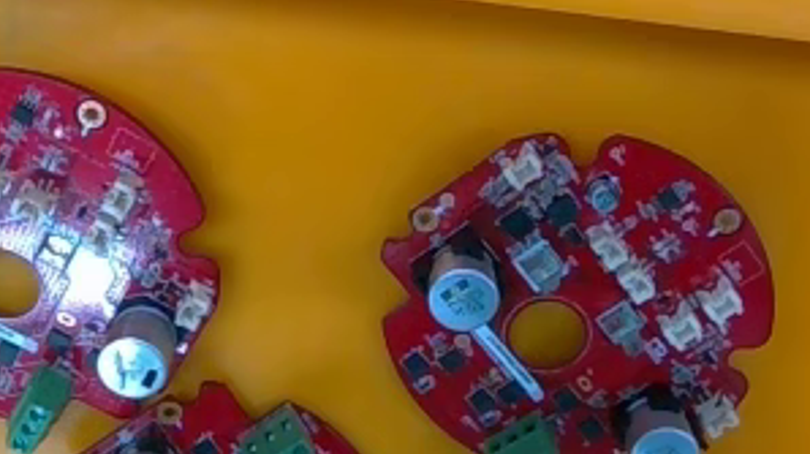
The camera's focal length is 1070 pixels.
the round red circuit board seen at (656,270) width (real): 90 millimetres
